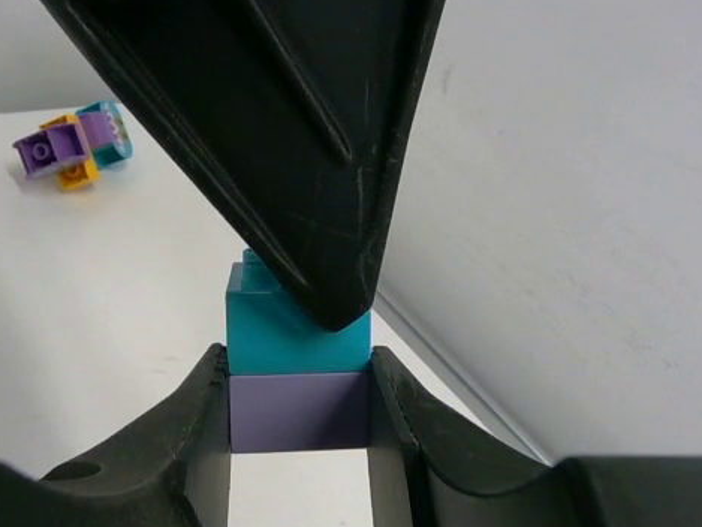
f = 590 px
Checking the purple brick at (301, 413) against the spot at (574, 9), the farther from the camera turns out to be the spot at (574, 9).
